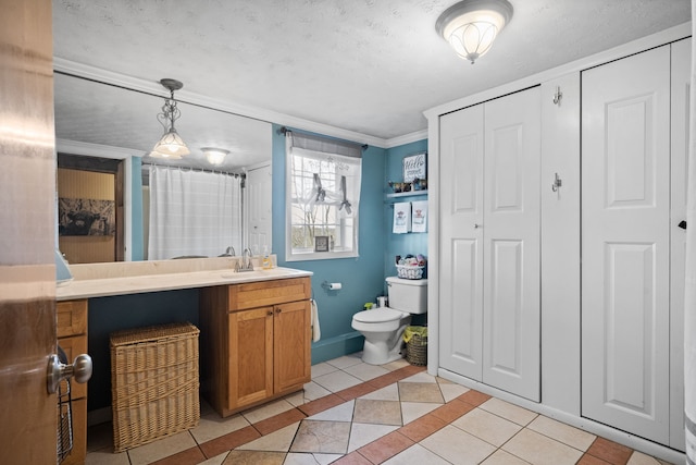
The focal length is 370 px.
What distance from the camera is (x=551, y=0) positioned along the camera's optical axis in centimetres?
165

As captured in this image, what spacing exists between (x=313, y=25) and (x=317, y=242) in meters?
2.07

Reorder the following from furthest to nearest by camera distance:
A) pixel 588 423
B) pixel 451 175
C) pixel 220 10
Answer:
pixel 451 175, pixel 588 423, pixel 220 10

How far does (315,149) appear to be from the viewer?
3.49 m

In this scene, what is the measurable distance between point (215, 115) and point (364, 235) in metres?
1.88

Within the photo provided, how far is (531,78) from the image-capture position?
2451 mm

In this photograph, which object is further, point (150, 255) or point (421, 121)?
point (421, 121)

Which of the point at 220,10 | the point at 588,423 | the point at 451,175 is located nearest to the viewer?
the point at 220,10

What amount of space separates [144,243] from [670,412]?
128 inches

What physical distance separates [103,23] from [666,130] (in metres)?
2.93

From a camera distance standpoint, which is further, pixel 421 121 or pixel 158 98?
pixel 421 121

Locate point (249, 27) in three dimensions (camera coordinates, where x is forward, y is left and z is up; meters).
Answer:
(1.86, 0.50, 1.03)

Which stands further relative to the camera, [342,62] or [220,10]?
[342,62]

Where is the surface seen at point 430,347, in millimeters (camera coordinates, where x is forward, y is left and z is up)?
(3107, -694, -975)

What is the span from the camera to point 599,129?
2.17 m

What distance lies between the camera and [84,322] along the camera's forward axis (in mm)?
1854

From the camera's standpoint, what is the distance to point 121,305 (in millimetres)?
2428

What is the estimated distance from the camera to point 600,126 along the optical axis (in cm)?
217

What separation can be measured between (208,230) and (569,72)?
2.68 m

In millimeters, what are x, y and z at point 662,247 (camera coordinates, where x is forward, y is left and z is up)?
(1958, -1677, -81)

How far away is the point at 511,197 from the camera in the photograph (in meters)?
2.58

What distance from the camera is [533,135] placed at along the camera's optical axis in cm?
247

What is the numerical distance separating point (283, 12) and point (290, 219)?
73.7 inches
